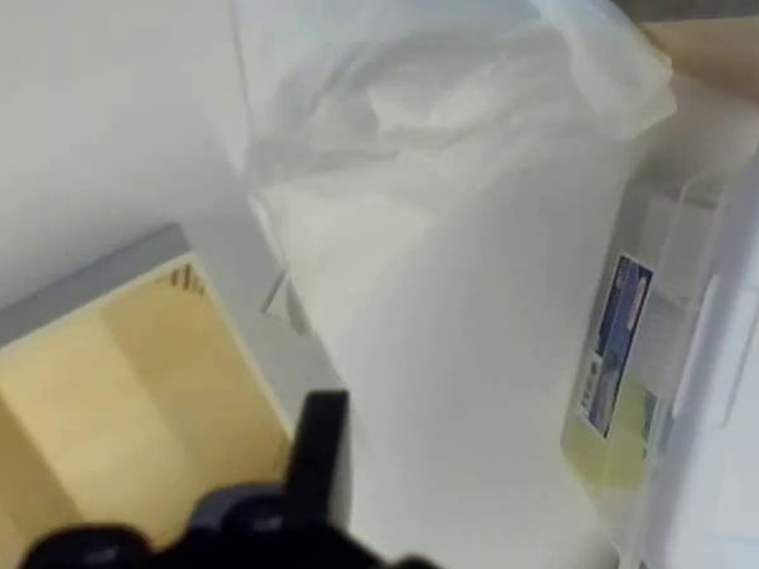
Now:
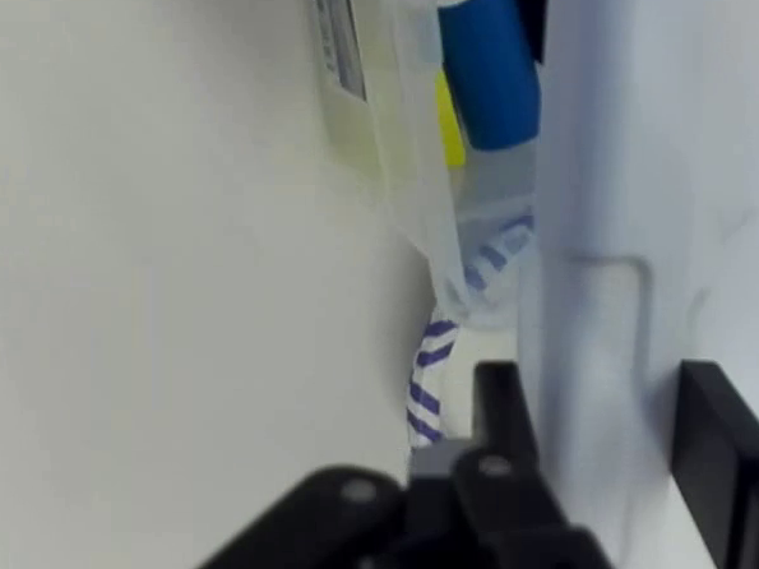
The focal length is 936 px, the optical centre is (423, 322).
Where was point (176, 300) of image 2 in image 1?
[474, 521]
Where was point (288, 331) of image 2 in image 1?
[525, 560]
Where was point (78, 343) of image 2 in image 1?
[414, 528]
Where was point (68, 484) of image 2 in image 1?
out of view
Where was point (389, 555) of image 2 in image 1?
on the gripper
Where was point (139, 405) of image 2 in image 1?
out of view
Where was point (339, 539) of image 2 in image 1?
on the gripper
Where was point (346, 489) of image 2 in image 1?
on the gripper
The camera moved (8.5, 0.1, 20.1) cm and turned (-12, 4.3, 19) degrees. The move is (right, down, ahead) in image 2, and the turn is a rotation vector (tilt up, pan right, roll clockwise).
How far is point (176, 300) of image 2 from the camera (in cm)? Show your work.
In image 1: (474, 521)
Lens distortion: small
Without the rotation = (474, 521) rotated by (12, -4.3, -19) degrees = (433, 310)
Shift in x = 433 − 176 = 257 px
Pixels from centre = 433 − 423 = 10 px
Depth = (focal length × move right − pixels from centre × move ahead) / shift = (936 × 8.5 − 10 × 20.1) / 257 = (7956 − 201) / 257 = 7755 / 257 = 30.2 cm
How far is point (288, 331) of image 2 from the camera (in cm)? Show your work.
In image 1: (525, 560)
Lens distortion: small
Without the rotation = (525, 560) rotated by (12, -4.3, -19) degrees = (491, 329)
Shift in x = 491 − 288 = 203 px
Pixels from centre = 491 − 423 = 68 px
Depth = (focal length × move right − pixels from centre × move ahead) / shift = (936 × 8.5 − 68 × 20.1) / 203 = (7956 − 1366.8) / 203 = 6589.2 / 203 = 32.5 cm
